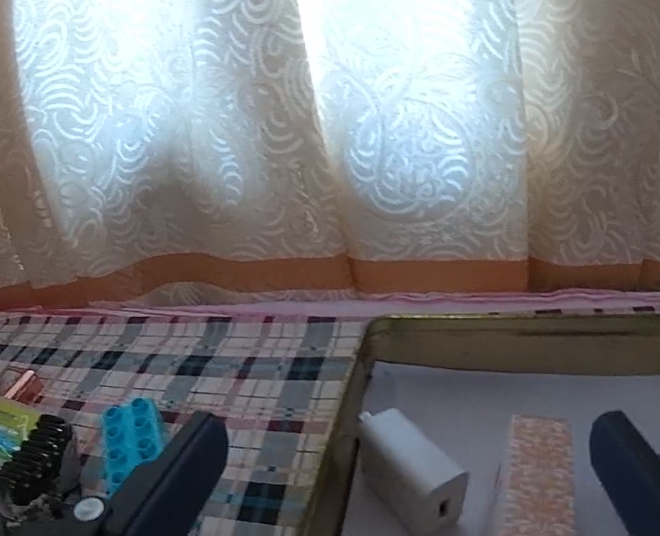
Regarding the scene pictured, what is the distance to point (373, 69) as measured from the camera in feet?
0.893

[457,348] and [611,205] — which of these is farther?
[611,205]

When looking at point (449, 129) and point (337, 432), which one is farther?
point (449, 129)

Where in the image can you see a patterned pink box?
[531,517]

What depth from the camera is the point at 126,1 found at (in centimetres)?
29.7

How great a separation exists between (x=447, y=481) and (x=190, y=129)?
31.1 centimetres

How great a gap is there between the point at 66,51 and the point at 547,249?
1.443 feet

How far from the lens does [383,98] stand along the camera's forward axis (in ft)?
0.921

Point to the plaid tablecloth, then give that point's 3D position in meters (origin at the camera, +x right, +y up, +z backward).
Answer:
(248, 374), at (-0.056, -0.071, -0.288)

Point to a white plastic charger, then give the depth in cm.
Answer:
[413, 474], 14.9 cm

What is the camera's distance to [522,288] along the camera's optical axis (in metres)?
0.336

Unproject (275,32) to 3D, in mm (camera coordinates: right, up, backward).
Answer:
(-42, 157, -263)

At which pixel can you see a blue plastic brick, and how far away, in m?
(130, 442), 0.186 m

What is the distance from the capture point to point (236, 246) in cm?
36.3

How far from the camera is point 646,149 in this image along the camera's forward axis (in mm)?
258

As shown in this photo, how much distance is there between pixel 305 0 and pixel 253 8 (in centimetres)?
3.7

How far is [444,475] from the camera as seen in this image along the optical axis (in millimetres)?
145

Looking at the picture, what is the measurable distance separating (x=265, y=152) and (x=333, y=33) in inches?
3.83

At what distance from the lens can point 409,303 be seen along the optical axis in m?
0.340

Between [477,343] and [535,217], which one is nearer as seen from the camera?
[477,343]

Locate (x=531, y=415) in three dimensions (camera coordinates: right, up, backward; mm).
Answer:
(106, -79, -207)

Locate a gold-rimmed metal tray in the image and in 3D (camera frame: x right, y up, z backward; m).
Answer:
[563,328], at (0.130, -0.033, -0.218)
